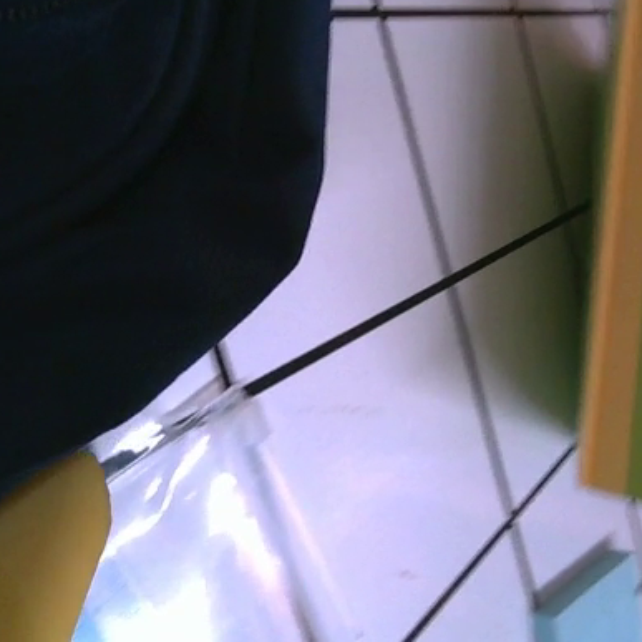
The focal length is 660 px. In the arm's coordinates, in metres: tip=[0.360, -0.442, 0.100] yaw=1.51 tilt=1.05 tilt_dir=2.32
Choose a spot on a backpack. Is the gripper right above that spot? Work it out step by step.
Backpack: at (111, 12)
Going straight down, the gripper lands at: (130, 450)
Gap right in the image ≈ -0.024 m
Gap up in the image ≈ 0.092 m
Image right, in the arm's axes = (cos(yaw), sin(yaw)) = (cos(1.51), sin(1.51)) = (0.061, 0.998)
Image up, in the arm's axes = (-sin(yaw), cos(yaw)) = (-0.998, 0.061)
Move = gap right × image right + gap up × image up = -0.024 × (0.061, 0.998) + 0.092 × (-0.998, 0.061) = (-0.093, -0.018) m
Target = tip + move = (0.360, -0.442) + (-0.093, -0.018) = (0.267, -0.460) m
Distance to move = √((-0.093)² + (-0.018)²) = 0.095 m
Lined up (within 0.02 m)? 0.095 ≥ 0.02, so no
